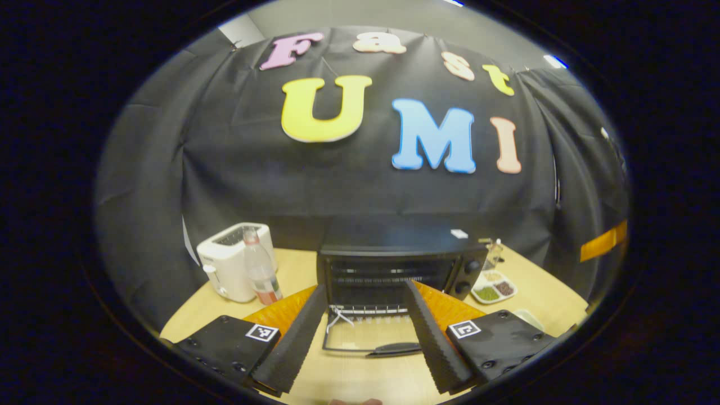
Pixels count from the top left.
How far away does the surface at x=388, y=247 sit from the point where this was shot? Roughly is fine. Tell me briefly.
About 31 cm.
Please report the distance between the lens and the plastic bottle at x=260, y=275. Roughly is fine. Tell me briefly.
Approximately 31 cm.
Checking: how far is the white toaster at x=228, y=259 from my camera right now? Roughly is fine. Tell me briefly.
It's roughly 31 cm from the lens.
